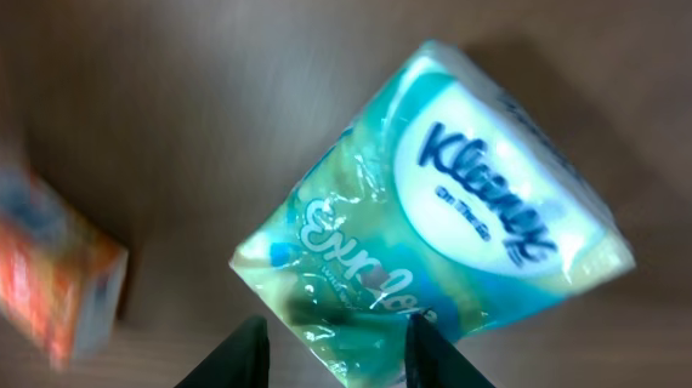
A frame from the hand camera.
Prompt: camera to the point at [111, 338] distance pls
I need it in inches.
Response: 7.5

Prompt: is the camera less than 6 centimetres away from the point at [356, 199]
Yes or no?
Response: no

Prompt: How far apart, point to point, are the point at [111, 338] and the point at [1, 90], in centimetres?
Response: 12.5

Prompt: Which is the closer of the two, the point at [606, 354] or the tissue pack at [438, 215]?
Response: tissue pack at [438, 215]

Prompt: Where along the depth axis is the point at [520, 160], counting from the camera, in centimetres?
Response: 6.7

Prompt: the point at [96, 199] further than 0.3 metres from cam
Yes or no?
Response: no

